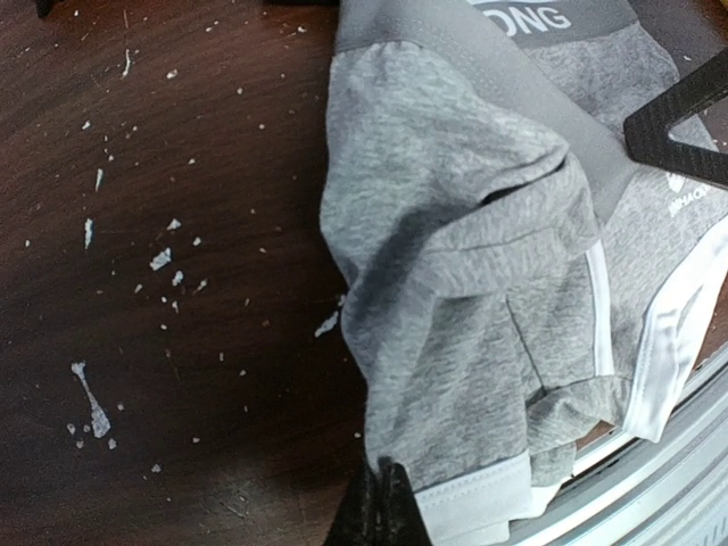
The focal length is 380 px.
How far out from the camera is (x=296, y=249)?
0.134 meters

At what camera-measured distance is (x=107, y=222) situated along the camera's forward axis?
12.5 cm

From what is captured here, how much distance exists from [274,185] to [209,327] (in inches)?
2.23

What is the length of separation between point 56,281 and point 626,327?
24.4cm

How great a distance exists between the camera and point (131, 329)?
125 millimetres

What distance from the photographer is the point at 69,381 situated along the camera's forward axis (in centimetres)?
11.9

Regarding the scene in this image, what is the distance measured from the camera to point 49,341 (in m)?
0.119

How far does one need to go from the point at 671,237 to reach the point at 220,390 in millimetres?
215

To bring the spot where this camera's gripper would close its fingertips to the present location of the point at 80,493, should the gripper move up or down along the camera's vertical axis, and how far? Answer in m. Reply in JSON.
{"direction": "down", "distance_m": 0.039}

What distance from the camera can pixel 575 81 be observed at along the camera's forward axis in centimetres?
14.7

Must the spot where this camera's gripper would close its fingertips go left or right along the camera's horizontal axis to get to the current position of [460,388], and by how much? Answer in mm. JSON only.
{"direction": "right", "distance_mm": 25}

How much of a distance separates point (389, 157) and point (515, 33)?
103 millimetres

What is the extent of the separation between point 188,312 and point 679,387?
217 mm

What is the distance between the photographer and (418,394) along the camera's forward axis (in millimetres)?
112

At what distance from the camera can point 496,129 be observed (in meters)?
0.110

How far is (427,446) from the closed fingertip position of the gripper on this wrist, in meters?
0.023

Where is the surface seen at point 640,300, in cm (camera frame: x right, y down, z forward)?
(12.2, 0.8, 14.6)

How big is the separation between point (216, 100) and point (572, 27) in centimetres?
17.9

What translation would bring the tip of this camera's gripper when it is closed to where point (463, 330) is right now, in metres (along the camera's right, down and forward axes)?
(0.026, -0.038, 0.021)

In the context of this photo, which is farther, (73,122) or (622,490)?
(622,490)

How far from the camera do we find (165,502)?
12.2 cm

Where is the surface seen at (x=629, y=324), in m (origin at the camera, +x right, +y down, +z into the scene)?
(0.113, 0.018, 0.143)

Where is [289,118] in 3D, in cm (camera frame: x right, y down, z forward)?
(-3.3, -6.4, 13.7)

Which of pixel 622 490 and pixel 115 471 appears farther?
pixel 622 490
